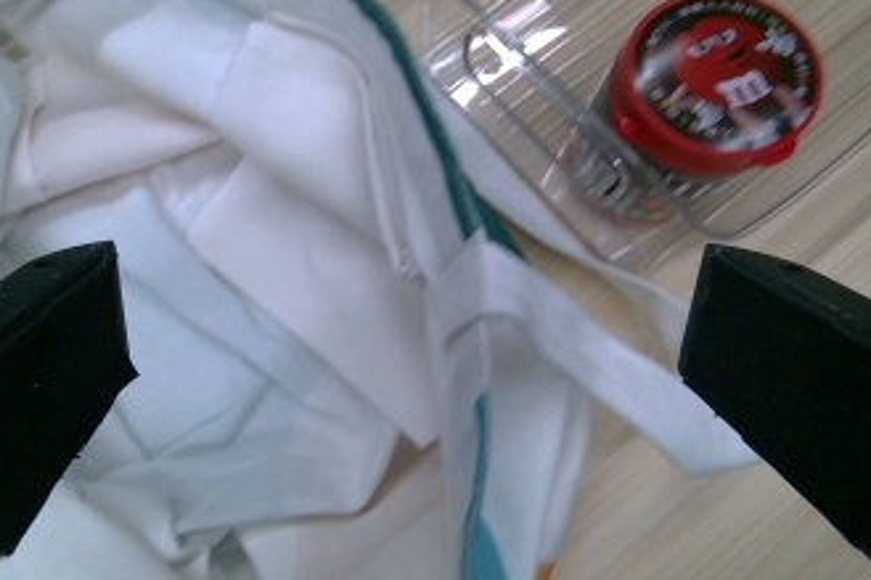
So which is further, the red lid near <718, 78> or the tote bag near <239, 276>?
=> tote bag
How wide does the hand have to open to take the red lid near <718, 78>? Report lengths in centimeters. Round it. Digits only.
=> 7
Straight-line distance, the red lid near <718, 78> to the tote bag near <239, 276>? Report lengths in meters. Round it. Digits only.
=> 0.20
